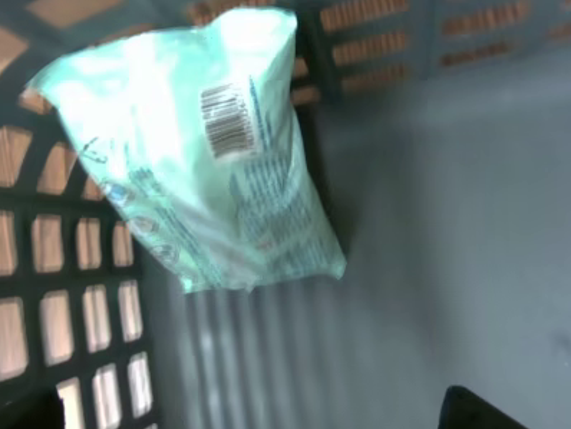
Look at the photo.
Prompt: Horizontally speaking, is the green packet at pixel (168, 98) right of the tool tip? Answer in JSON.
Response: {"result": false}

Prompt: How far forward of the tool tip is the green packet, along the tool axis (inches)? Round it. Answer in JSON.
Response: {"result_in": 3}

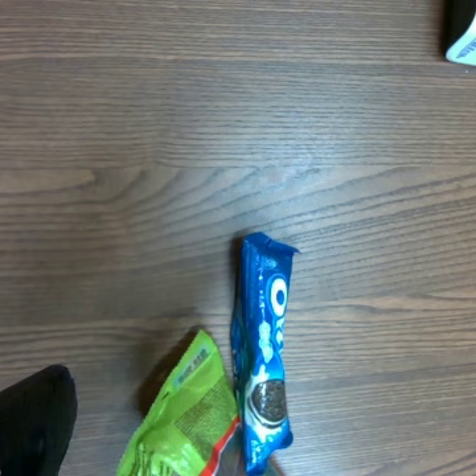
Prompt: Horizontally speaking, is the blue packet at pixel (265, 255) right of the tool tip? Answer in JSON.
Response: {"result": false}

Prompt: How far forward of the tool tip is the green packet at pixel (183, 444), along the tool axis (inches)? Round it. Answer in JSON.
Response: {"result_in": 5}

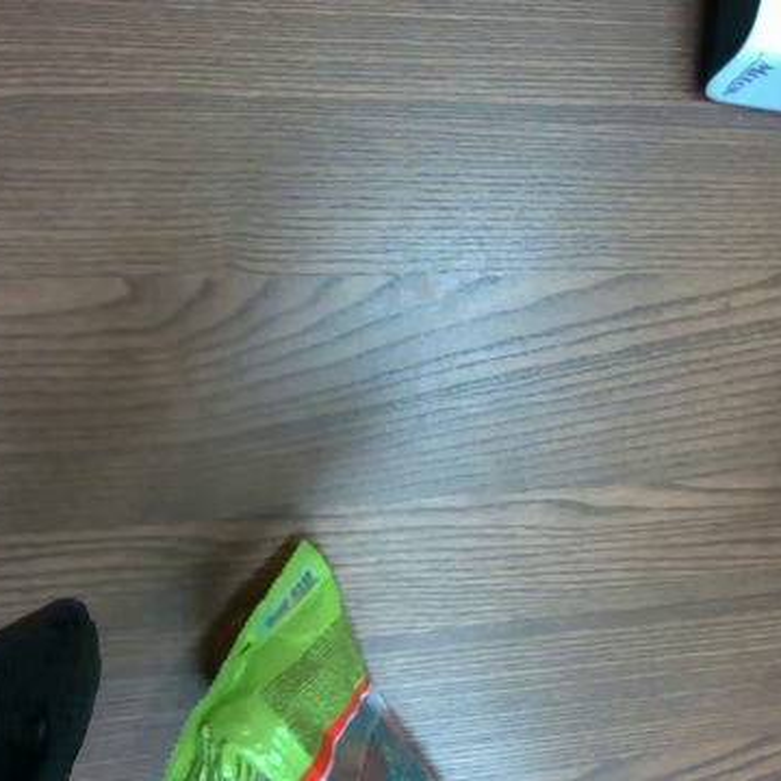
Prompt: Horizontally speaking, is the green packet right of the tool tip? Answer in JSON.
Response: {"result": false}

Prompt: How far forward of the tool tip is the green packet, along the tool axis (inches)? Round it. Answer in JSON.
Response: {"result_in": 6}

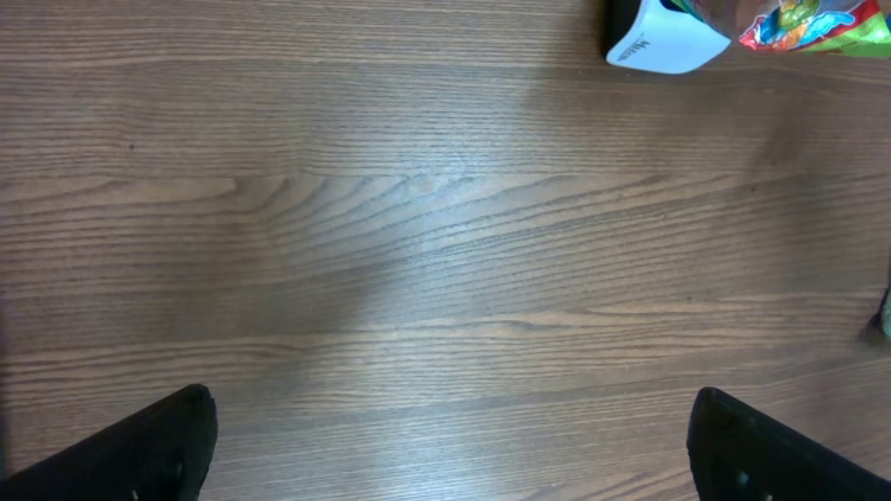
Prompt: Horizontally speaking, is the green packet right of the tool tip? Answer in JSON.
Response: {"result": true}

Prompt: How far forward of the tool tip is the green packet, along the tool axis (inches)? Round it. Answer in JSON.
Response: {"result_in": 8}

